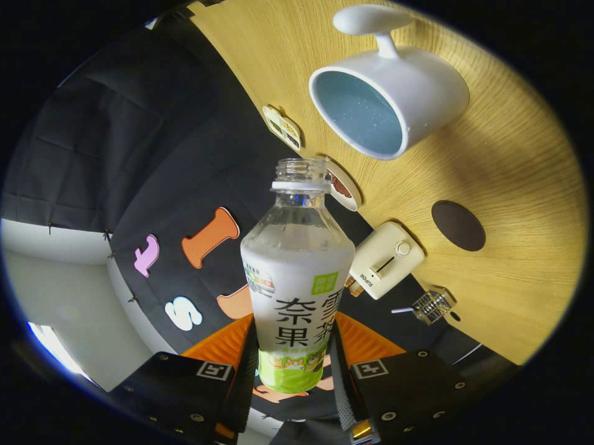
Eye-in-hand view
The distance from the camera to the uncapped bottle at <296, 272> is 8.2 centimetres.
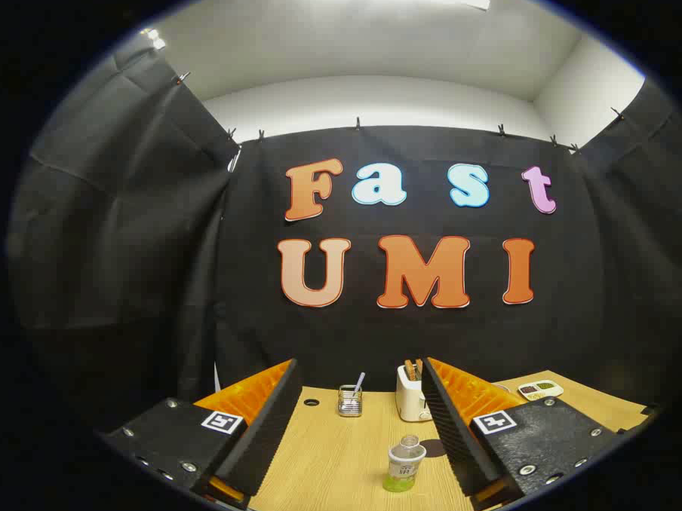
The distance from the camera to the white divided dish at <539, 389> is 53.3 centimetres.
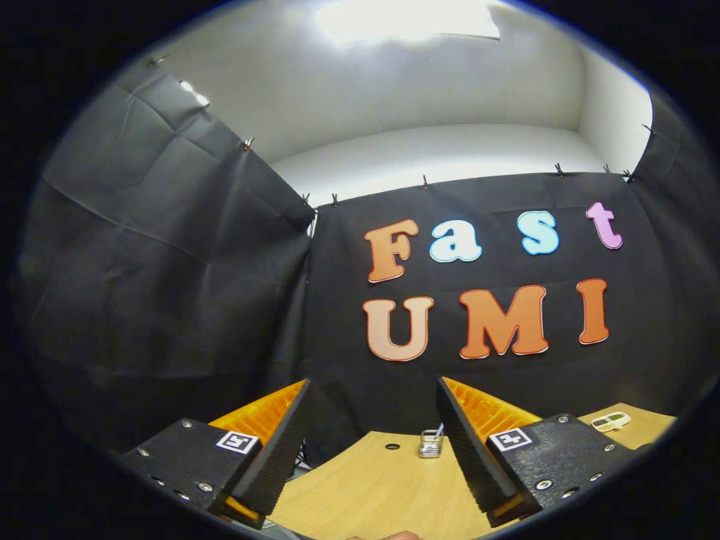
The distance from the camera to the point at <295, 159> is 291.2 centimetres.
